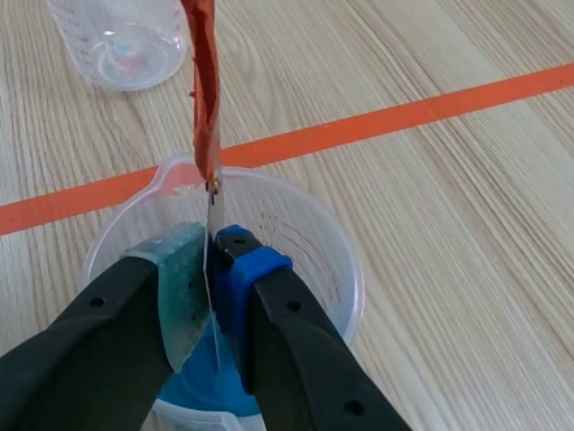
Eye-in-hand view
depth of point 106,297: 3.6 in
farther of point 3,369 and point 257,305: point 257,305
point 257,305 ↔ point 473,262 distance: 8.3 in
